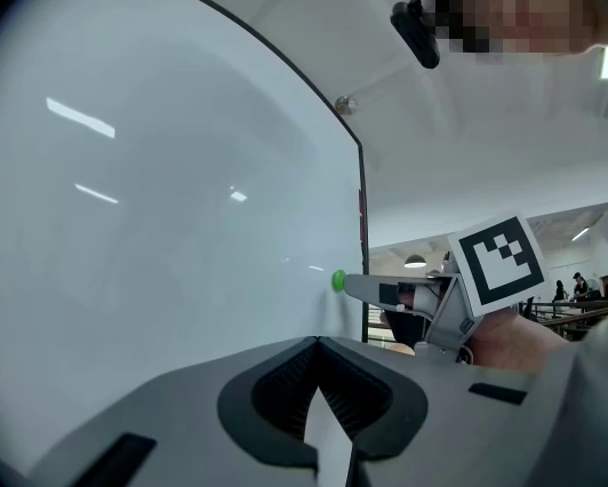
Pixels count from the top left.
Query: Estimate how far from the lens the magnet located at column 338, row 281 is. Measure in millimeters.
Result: Looks like 231 mm.
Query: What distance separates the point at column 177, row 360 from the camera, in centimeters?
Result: 9.1 cm, roughly.
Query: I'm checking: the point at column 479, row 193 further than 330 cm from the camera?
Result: no
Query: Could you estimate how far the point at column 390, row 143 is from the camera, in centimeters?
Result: It's about 223.8 cm away.
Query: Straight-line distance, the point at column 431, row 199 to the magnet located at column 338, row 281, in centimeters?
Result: It comes to 263.2 cm.
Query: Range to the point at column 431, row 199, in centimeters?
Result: 205.5 cm from the camera.
